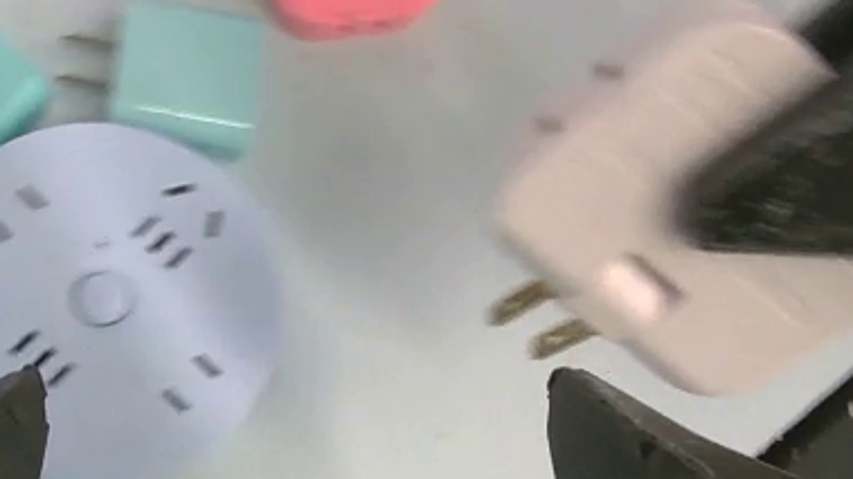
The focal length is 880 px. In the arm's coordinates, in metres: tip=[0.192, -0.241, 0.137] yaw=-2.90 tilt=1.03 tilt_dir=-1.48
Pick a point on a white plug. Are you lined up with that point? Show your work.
White plug: pixel (714, 320)
Going straight down, the gripper lands at: (210, 397)
Offset right in the image ≈ 0.071 m
Offset up in the image ≈ 0.012 m
Image right, in the arm's axes = (cos(yaw), sin(yaw)) = (cos(-2.90), sin(-2.90)) = (-0.971, -0.239)
Image up, in the arm's axes = (-sin(yaw), cos(yaw)) = (0.239, -0.971)
Move = offset right · image right + offset up · image up = 0.071 · (-0.971, -0.239) + 0.012 · (0.239, -0.971) = (-0.066, -0.029) m
New position = tip + move = (0.192, -0.241) + (-0.066, -0.029) = (0.126, -0.270) m
Distance to move = √((-0.066)² + (-0.029)²) = 0.072 m
Lined up (within 0.02 m)? 0.072 ≥ 0.02, so no
